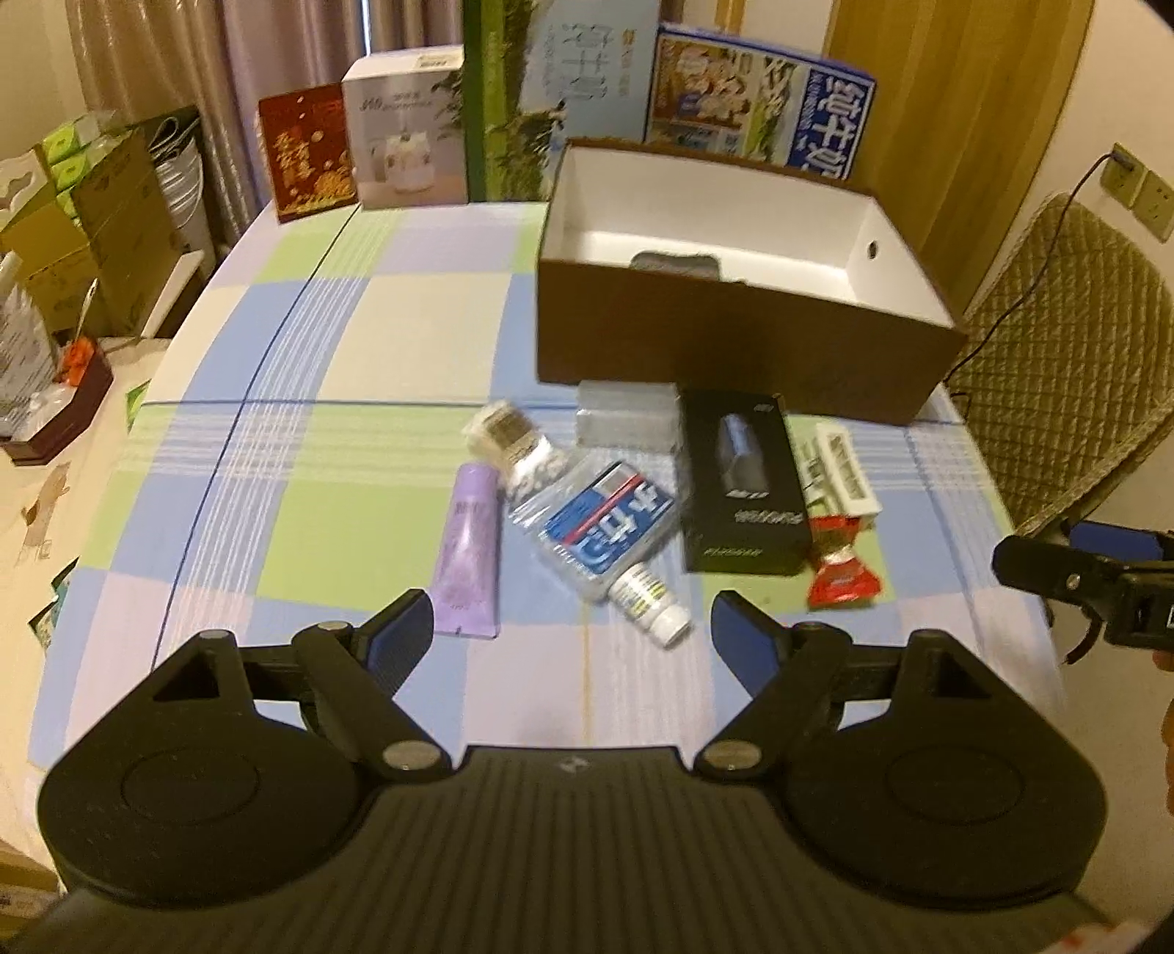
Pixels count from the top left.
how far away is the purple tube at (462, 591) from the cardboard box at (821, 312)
30.3 cm

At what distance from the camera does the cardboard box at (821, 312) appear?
34.6 cm

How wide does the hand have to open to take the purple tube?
3.6 cm

